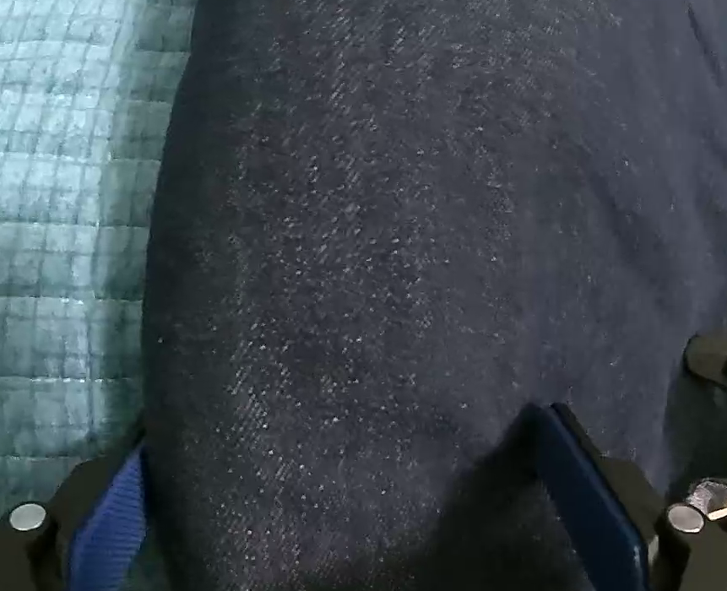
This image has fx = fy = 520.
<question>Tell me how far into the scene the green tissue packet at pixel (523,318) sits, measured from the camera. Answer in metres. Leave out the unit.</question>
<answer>not in frame</answer>
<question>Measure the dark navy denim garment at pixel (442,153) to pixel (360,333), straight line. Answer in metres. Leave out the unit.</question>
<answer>0.046</answer>
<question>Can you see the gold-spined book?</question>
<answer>nope</answer>
